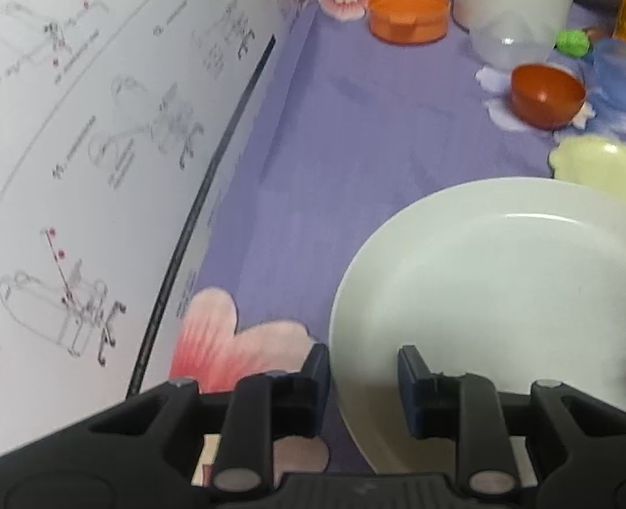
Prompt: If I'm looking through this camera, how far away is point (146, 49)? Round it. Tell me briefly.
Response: I'd estimate 28 centimetres.

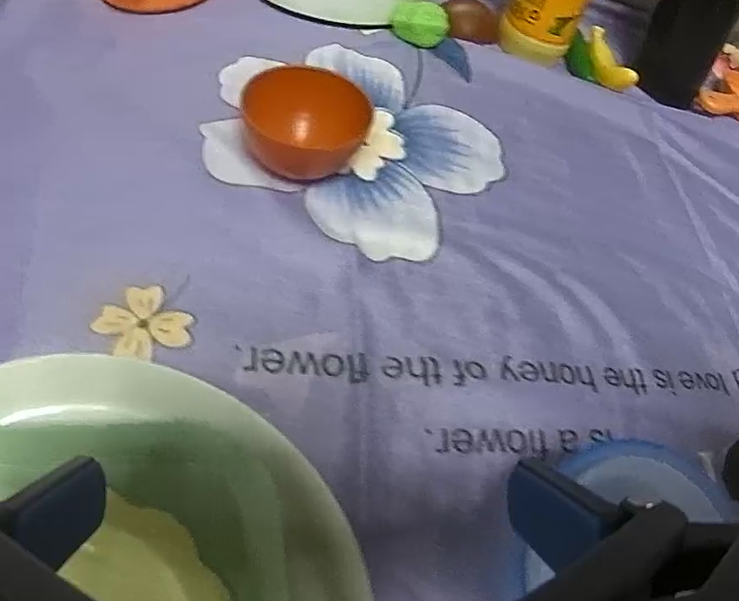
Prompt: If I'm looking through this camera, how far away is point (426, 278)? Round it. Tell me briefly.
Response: I'd estimate 29 centimetres.

